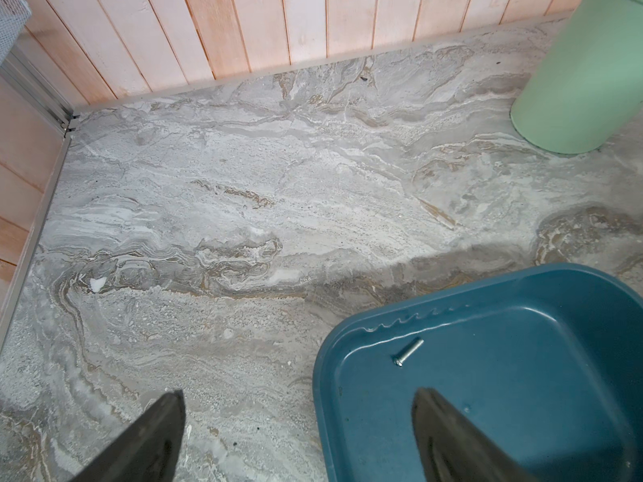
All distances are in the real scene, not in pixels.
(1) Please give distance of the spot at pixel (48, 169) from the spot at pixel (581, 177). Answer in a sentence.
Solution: The 3D distance between the spot at pixel (48, 169) and the spot at pixel (581, 177) comes to 75.4 centimetres.
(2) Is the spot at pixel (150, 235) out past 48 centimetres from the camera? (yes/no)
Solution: no
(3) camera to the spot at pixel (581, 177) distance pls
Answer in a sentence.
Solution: Measured from the camera, the spot at pixel (581, 177) is 32.5 centimetres away.
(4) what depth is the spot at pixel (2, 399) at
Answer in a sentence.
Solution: In this image, the depth of the spot at pixel (2, 399) is roughly 25.0 centimetres.
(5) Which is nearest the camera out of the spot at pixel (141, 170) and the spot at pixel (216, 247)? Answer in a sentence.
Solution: In this photo, of the spot at pixel (141, 170) and the spot at pixel (216, 247), the one closer to the camera is the spot at pixel (216, 247).
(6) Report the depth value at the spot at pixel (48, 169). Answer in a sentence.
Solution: The distance from the camera to the spot at pixel (48, 169) is 42.1 centimetres.
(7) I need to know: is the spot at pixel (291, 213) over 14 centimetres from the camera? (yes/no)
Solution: yes
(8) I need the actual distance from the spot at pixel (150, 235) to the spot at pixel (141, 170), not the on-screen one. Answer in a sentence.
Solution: The Euclidean distance from the spot at pixel (150, 235) to the spot at pixel (141, 170) measures 10.6 centimetres.
